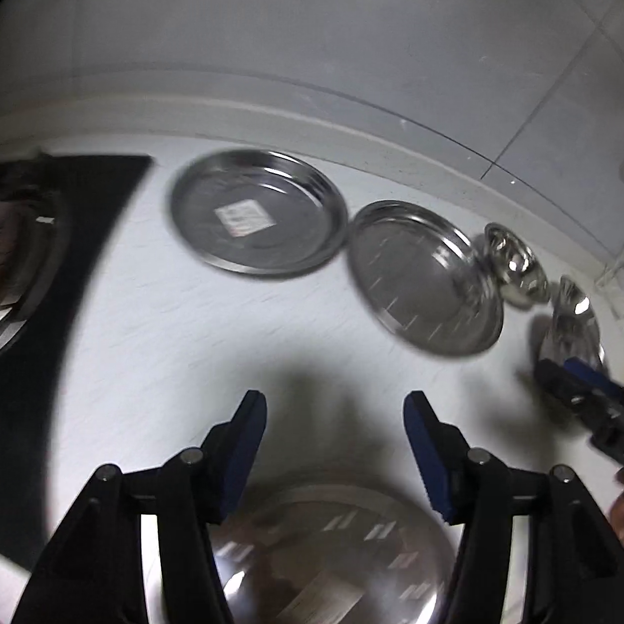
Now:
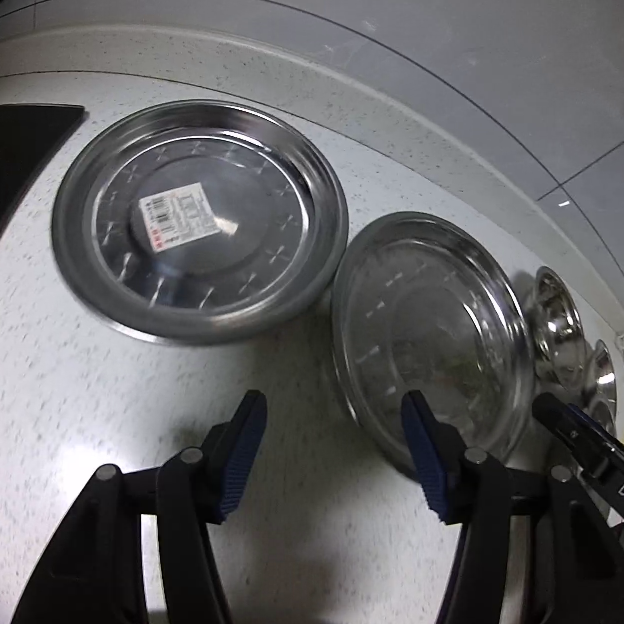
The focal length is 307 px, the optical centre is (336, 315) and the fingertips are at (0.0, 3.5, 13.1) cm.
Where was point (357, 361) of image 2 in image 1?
[369, 288]
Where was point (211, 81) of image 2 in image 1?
[236, 135]
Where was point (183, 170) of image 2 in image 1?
[240, 192]
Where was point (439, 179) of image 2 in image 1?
[403, 180]
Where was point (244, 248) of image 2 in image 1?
[287, 232]
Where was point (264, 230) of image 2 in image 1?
[297, 222]
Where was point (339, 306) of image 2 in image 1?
[351, 258]
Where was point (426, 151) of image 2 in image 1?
[390, 162]
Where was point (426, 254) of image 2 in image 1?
[401, 226]
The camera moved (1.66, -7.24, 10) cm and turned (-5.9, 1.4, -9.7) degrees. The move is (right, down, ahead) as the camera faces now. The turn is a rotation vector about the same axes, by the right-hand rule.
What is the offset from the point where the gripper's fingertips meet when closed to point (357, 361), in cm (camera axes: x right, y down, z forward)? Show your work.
Match in image 1: (369, 288)
Lens distortion: small
With the camera's turn undone = (369, 288) rotated by (5.9, -1.4, 9.7) degrees = (369, 261)
Shift in y = 261 - 361 = -100 px
Pixels from centre = 261 - 315 = -54 px
Depth = (focal length * move down - pixels from centre * move ahead) / shift = (307 * (-7.24) - (-54) * 10) / (-100) = (-2222.68 - (-540)) / (-100) = -1682.68 / (-100) = 16.8 cm
Right of the camera = (x - centre x) * depth / focal length = (357 - 336) * 16.8 / 307 = 1.1 cm
Down from the camera = (y - centre y) * depth / focal length = (361 - 315) * 16.8 / 307 = 2.5 cm
Offset = (right, down, depth) - fingertips = (1.1, 2.5, 16.8) - (0.0, 3.5, 13.1) = (1.1, -1.0, 3.7) cm
Would the fingertips close on that exact spot? no
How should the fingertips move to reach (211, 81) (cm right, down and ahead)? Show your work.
Match in image 1: (236, 135)
Lens distortion: too large to triangulate
Estimated depth ≈ 17.6 cm
Right of the camera ≈ -9.9 cm
Down from the camera ≈ -18.7 cm
Offset = (right, down, depth) - fingertips = (-9.9, -18.7, 17.6) - (0.0, 3.5, 13.1) = (-9.9, -22.2, 4.5) cm
Would the fingertips close on that exact spot? no
